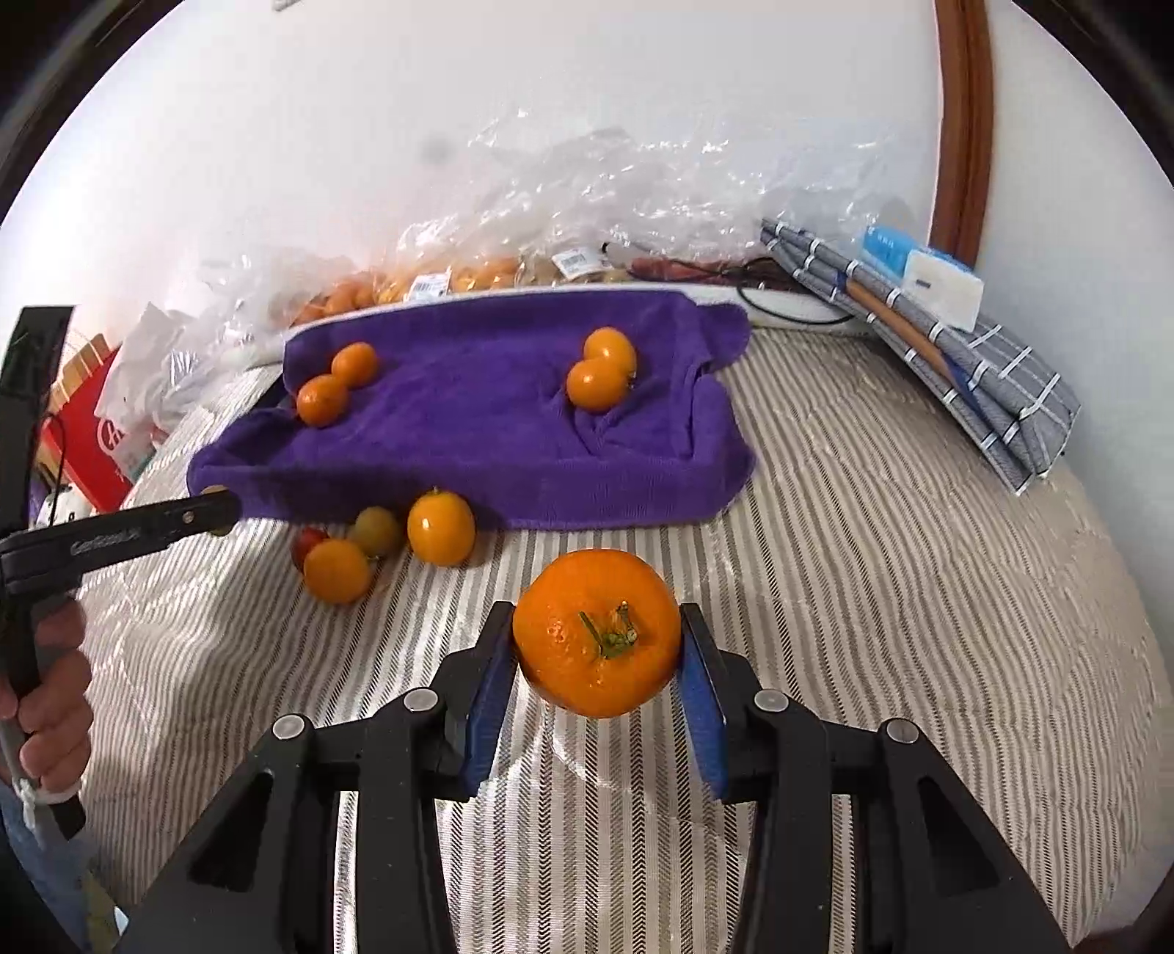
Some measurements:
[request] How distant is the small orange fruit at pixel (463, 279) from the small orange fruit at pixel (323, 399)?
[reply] 199 millimetres
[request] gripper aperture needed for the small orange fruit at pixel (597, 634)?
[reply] 39 millimetres
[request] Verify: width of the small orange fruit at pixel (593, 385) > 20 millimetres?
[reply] Yes
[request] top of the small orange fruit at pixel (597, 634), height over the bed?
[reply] 82 millimetres
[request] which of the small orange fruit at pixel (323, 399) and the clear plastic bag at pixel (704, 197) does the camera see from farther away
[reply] The clear plastic bag
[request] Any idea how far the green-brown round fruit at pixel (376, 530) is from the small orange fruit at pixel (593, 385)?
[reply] 144 millimetres
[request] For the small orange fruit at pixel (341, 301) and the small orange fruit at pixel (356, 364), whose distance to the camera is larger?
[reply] The small orange fruit at pixel (341, 301)
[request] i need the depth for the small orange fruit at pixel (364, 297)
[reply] 439 millimetres
